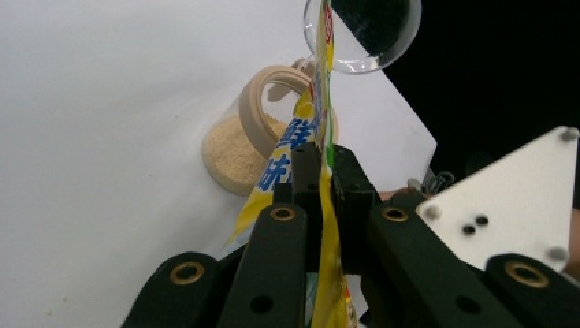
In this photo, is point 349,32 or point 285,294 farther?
point 349,32

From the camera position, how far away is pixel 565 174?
125 millimetres

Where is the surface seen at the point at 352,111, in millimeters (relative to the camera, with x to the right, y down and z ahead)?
(85, -72, 406)

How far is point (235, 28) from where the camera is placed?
1.109 feet

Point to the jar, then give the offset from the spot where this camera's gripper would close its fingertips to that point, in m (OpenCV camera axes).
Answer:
[240, 153], offset (-0.052, -0.011, 0.140)

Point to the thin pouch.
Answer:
(322,123)

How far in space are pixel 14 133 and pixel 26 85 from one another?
0.037m

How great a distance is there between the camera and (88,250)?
19.3 cm

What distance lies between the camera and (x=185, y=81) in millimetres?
277

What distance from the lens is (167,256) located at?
0.219m

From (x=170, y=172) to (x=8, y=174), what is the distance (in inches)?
3.80

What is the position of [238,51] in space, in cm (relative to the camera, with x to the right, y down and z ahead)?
(-5.7, -12.6, 32.9)

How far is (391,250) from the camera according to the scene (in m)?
0.062

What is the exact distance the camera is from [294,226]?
0.071 m

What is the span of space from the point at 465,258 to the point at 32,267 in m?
0.232

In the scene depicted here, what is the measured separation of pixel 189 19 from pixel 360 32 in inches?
7.22

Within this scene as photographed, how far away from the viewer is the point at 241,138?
0.854 ft

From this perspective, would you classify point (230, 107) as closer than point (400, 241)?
No
